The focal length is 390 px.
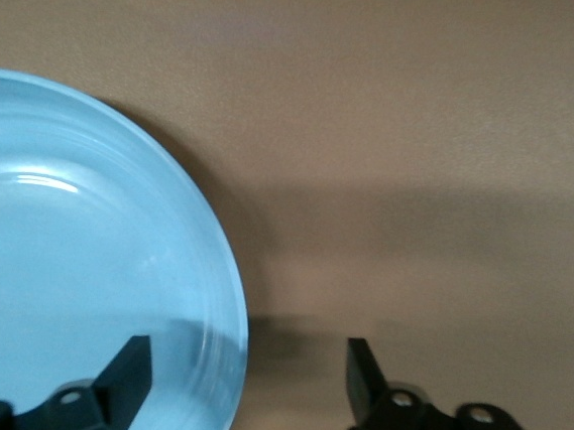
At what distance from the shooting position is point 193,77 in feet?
0.512

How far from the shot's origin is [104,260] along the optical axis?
15.9cm

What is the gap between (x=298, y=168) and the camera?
6.36 inches

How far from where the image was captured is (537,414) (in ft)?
0.582

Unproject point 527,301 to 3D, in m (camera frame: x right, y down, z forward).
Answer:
(0.104, 0.038, 0.171)

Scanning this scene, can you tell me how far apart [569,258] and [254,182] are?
0.138 m

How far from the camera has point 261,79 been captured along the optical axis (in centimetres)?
15.7

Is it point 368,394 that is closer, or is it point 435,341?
point 368,394

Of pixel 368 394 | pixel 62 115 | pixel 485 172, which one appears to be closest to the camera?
pixel 368 394

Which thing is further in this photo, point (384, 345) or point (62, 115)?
point (384, 345)

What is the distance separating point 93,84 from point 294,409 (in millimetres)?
165

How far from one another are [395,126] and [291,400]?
0.419 feet

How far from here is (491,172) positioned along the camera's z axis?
16.3 cm

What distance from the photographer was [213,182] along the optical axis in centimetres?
16.2

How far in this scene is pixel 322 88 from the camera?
15.8 cm

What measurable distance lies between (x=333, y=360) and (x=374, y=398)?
57mm

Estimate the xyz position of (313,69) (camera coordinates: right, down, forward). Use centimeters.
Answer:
(1.0, -5.9, 15.7)

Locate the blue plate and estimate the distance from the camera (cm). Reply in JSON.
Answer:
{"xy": [64, 270], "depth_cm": 15.9}
